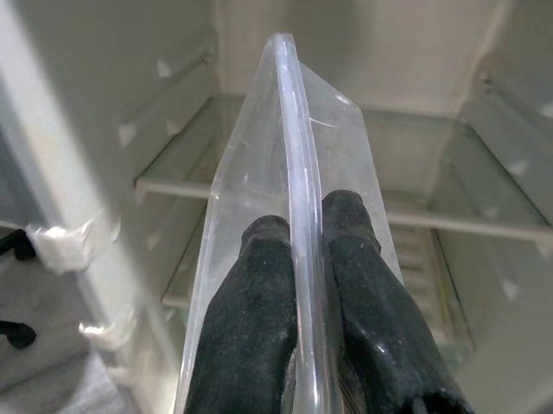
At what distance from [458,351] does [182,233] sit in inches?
14.23

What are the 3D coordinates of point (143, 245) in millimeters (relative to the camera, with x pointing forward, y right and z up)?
(360, -139, -44)

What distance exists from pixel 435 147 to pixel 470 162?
70 millimetres

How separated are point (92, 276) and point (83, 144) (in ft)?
0.360

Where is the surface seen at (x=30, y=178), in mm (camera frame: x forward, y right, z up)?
(217, -154, 15)

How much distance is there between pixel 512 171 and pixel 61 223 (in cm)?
42.7

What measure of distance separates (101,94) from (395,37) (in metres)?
0.365

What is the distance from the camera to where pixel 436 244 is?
1.641ft

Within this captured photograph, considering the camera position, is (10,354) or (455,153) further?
(10,354)

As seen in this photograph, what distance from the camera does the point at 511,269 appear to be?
0.355 meters

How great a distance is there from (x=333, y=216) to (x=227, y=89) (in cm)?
47.6

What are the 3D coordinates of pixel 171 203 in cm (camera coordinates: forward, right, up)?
(41.1, -12.4, -0.1)

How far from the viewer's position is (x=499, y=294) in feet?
1.207

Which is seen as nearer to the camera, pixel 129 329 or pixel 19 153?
pixel 19 153

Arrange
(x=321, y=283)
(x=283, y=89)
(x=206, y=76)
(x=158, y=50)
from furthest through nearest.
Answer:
(x=206, y=76) → (x=158, y=50) → (x=283, y=89) → (x=321, y=283)

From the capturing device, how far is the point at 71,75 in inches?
8.93

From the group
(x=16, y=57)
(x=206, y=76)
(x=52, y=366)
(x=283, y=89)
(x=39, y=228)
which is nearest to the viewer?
(x=283, y=89)

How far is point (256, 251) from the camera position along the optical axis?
71 mm

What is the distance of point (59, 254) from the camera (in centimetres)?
25.1

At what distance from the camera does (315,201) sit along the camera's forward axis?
0.086m

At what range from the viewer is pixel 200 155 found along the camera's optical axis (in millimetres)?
475

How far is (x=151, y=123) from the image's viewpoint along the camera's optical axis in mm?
341
